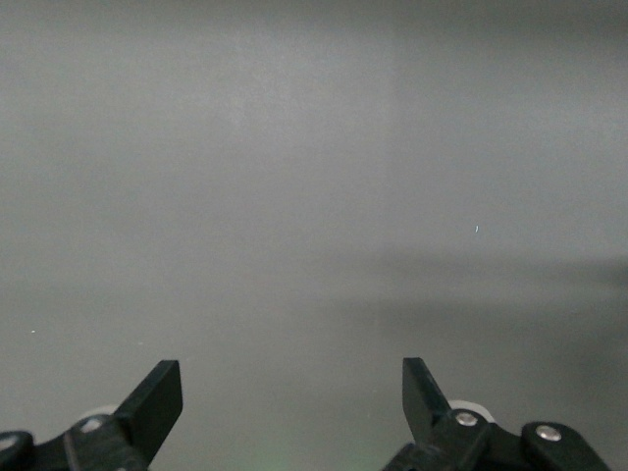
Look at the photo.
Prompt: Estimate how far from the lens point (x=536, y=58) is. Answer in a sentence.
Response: The camera is separated from point (x=536, y=58) by 48.5 centimeters.

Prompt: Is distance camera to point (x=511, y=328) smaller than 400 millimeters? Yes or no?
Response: No

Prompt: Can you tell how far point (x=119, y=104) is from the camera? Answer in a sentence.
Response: Relative to the camera, point (x=119, y=104) sits at a depth of 54.0 centimeters.

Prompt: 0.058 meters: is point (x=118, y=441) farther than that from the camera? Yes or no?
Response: Yes

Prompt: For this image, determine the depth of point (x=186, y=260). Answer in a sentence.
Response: From where the picture was taken, point (x=186, y=260) is about 58.0 centimeters away.

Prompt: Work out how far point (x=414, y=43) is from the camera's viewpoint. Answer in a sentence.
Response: From where the picture was taken, point (x=414, y=43) is about 49.3 centimeters away.

